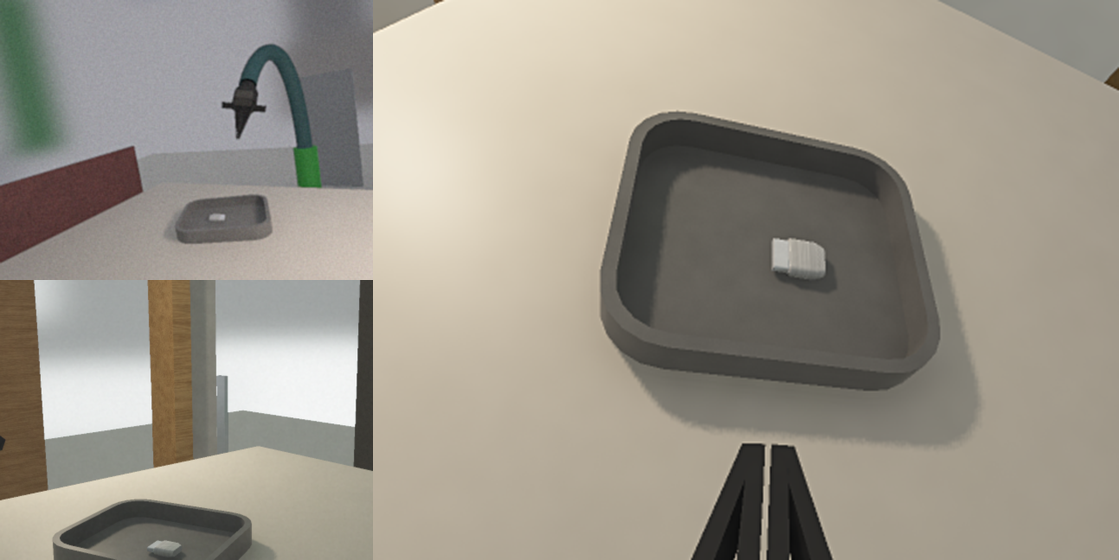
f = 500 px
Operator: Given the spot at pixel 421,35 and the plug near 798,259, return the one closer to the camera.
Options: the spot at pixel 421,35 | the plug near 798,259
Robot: the plug near 798,259
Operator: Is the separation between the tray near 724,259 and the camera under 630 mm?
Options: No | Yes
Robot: Yes
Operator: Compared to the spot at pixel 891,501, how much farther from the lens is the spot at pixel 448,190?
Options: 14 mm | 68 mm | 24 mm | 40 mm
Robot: 40 mm
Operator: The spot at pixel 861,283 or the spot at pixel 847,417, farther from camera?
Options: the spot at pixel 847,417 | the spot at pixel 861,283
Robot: the spot at pixel 861,283
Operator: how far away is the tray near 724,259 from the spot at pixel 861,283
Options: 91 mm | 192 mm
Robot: 91 mm
